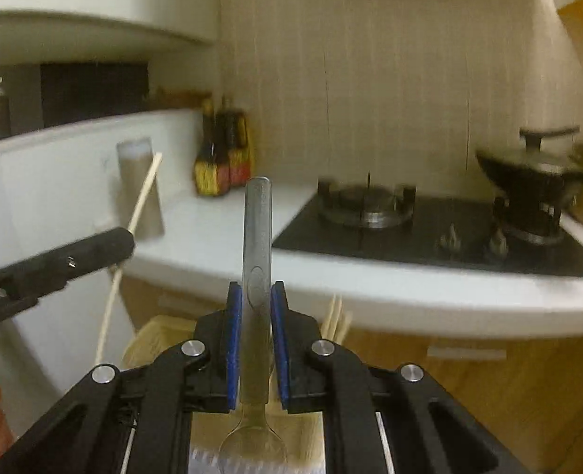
Operator: Depth reading at the point at 479,64?
Robot: approx. 0.61 meters
Operator: Give me the range from the camera to the point at 152,329.
Robot: approx. 0.26 meters
Operator: What distance is the point at 92,267 from the camera at?
Robot: approx. 0.12 meters
Operator: Going by depth from the camera, is the point at 445,321 the nearer one relative to the point at 216,277?
Robot: yes
